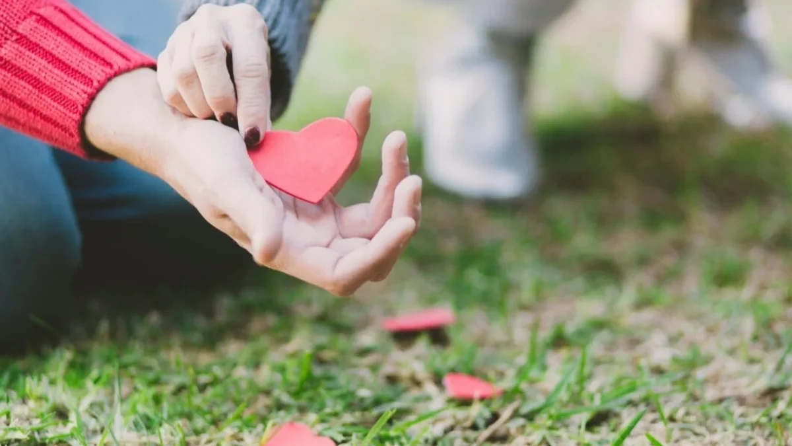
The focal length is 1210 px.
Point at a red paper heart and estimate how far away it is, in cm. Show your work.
Position in the image: (306, 158)
Endpoints: (258, 172), (357, 143)
Apparent size = √((357 - 258)² + (172 - 143)²) = 103 px
Real size ≈ 5.7 cm
Depth = focal length × real size / apparent size = 1210 × 5.7 / 103 = 67.0 cm
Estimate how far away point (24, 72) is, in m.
0.688
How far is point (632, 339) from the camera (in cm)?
87.1
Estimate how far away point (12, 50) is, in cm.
68.9
